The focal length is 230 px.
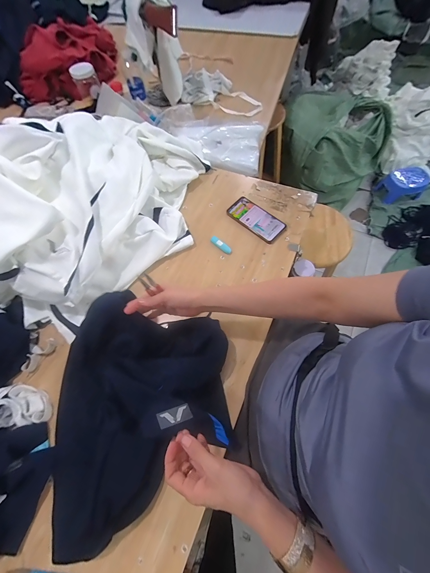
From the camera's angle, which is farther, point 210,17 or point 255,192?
point 210,17

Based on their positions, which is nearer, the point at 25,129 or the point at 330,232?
the point at 25,129

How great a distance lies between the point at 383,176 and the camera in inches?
63.31

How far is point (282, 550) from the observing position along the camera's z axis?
0.814 feet

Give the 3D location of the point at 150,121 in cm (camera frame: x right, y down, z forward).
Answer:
(-21.1, -53.8, 74.8)

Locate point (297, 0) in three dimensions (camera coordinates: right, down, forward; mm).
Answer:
(389, -1348, 1084)

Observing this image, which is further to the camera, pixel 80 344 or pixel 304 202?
pixel 304 202

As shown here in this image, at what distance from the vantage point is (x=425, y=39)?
1594 millimetres

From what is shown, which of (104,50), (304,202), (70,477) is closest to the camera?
(70,477)

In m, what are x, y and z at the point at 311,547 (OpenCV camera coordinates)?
(0.106, 0.285, 0.251)

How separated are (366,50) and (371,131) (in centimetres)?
43.1

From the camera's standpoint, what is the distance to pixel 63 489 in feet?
1.358

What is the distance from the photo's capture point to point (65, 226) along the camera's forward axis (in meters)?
0.492

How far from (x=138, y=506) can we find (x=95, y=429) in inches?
5.89

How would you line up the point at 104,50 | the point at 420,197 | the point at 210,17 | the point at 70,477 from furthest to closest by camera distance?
the point at 420,197, the point at 210,17, the point at 104,50, the point at 70,477

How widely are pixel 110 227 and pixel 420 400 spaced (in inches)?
23.06

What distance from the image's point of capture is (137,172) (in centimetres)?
57.6

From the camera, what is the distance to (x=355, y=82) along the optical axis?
55.87 inches

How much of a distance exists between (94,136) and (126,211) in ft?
0.726

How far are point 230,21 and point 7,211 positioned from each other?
1616 millimetres

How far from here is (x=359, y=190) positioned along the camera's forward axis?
62.48 inches

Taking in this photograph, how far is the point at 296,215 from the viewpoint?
648 millimetres

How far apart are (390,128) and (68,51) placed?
5.657 feet
